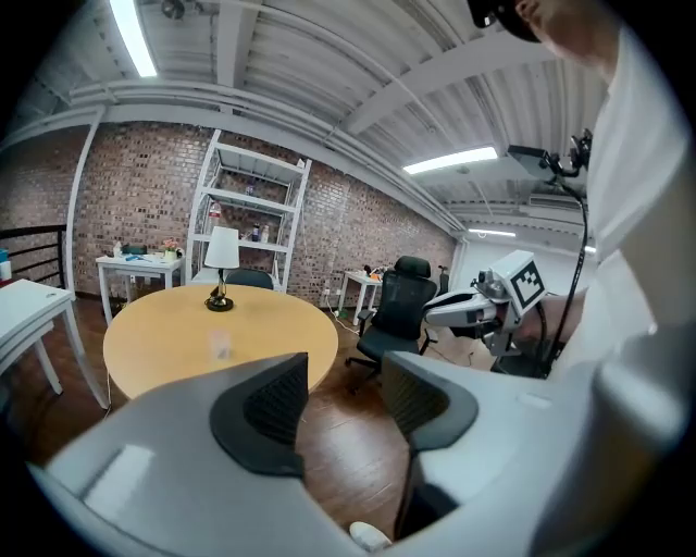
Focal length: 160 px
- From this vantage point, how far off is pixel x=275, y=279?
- 2.1 metres
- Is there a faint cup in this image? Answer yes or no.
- Yes
